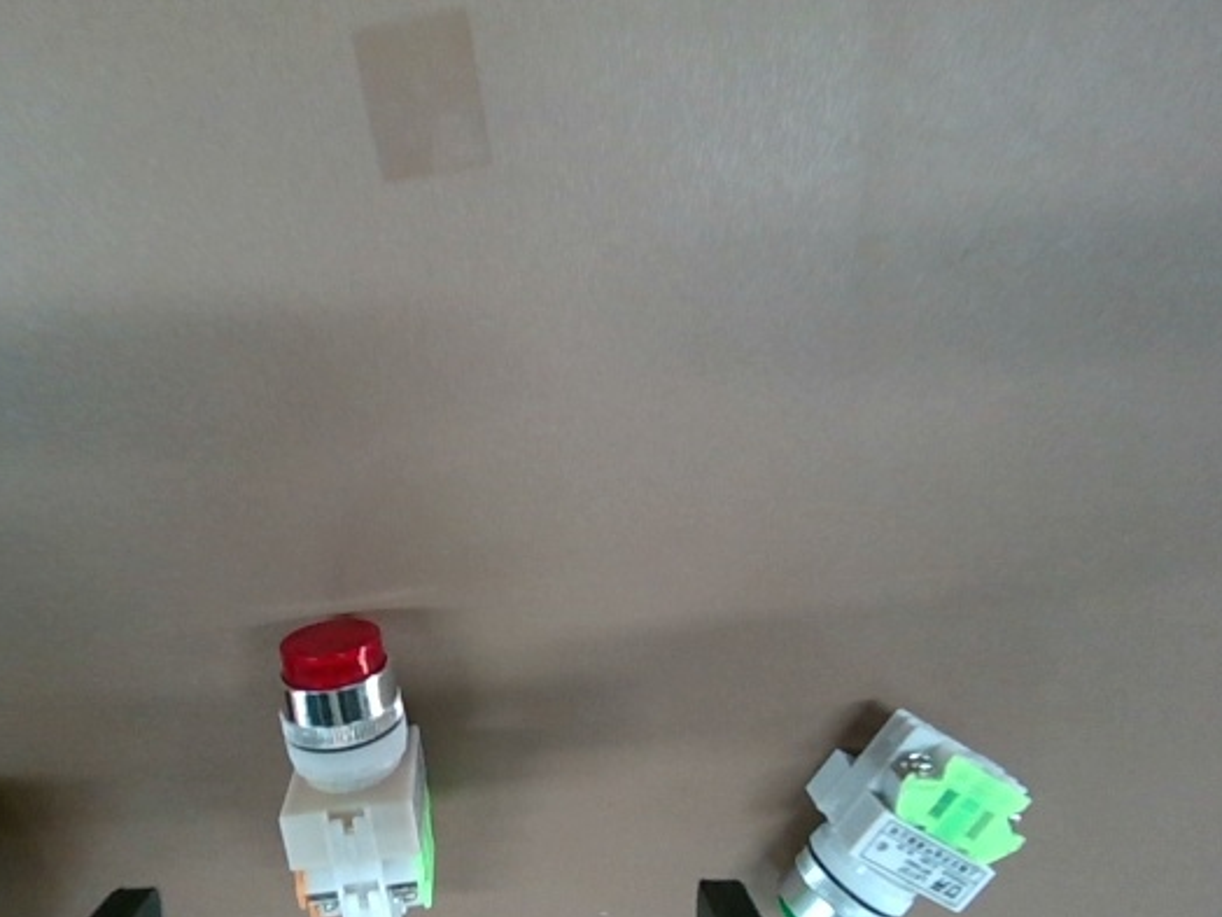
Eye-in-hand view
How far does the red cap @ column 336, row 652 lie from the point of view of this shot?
~0.198 metres
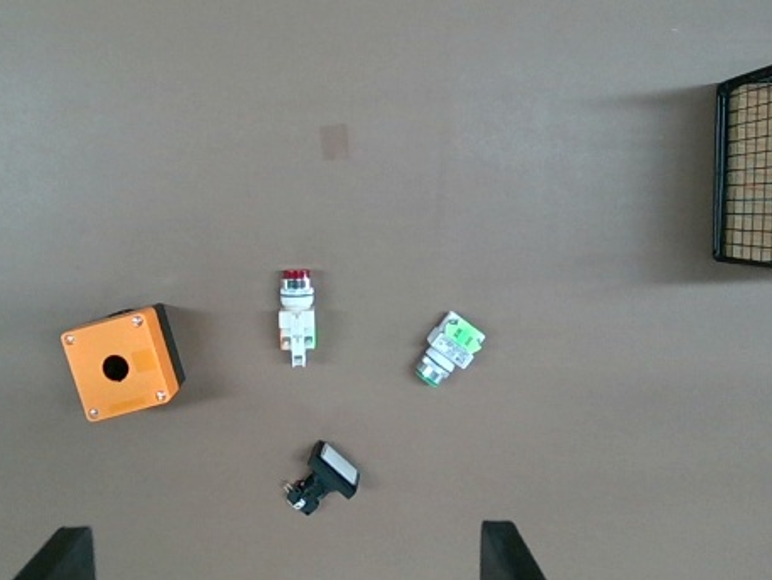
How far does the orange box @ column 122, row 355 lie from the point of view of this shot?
~0.531 metres
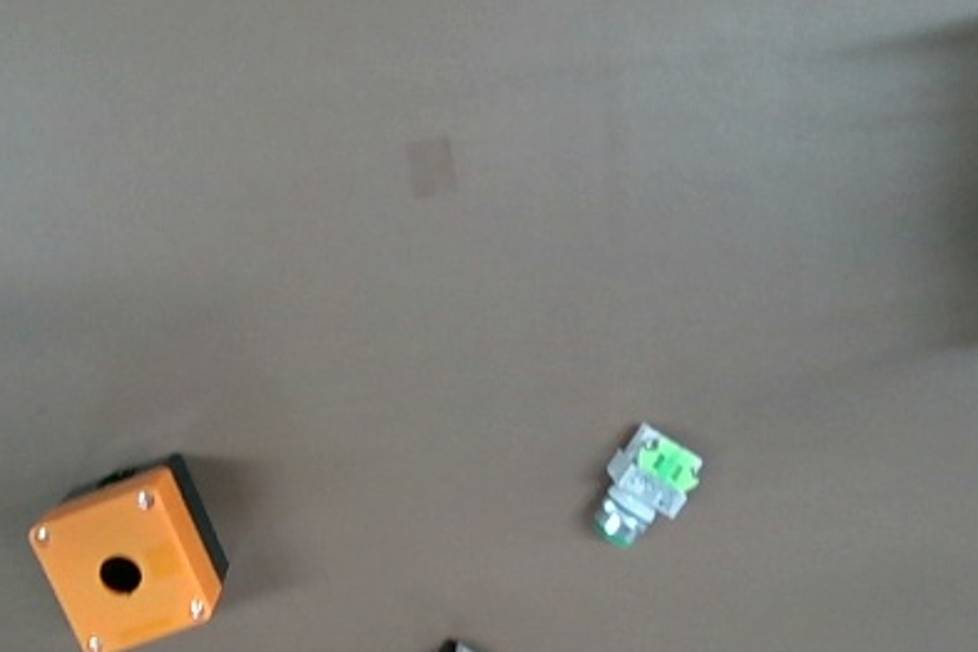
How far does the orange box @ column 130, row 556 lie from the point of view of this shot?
~0.490 metres
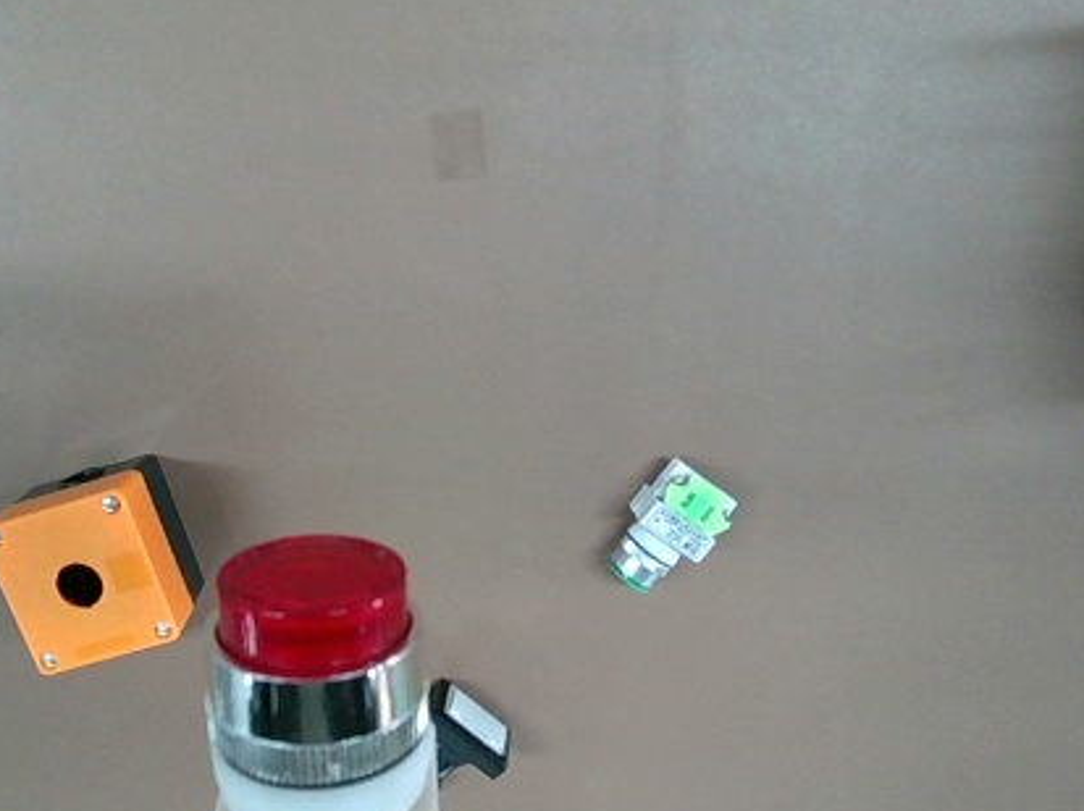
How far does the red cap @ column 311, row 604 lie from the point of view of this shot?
~0.117 metres
